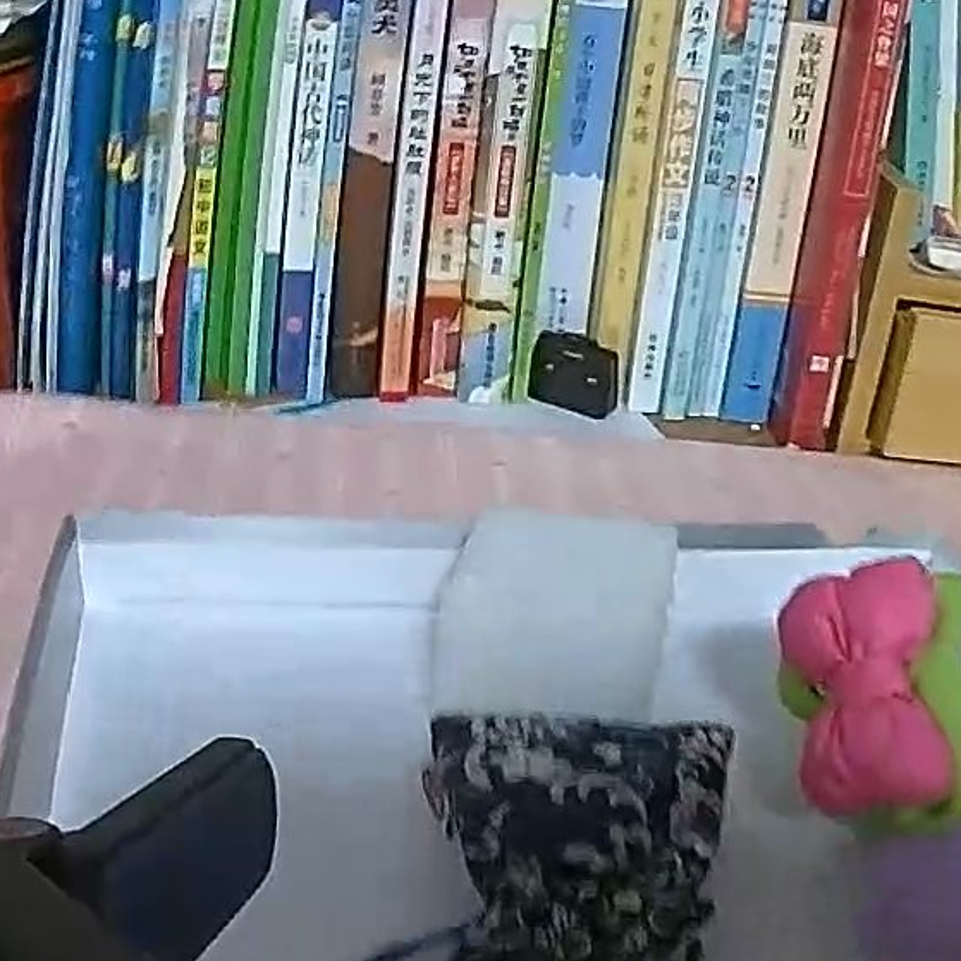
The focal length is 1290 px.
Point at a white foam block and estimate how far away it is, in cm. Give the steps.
Location: (549, 612)
Endpoints: (435, 608), (667, 628)
Apparent size = sqrt((667 - 435)^2 + (628 - 608)^2) = 233 px
True size ≈ 6.3 cm
Distance from the camera = focal length * true size / apparent size = 1290 * 6.3 / 233 = 34.9 cm
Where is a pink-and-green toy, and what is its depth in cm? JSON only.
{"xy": [887, 702], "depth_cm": 30.1}
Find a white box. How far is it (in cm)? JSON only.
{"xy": [110, 664], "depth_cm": 34.5}
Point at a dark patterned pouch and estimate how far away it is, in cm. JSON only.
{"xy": [576, 855], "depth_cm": 27.4}
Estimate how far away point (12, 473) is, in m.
0.432
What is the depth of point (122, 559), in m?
0.369
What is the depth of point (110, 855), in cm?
10.7
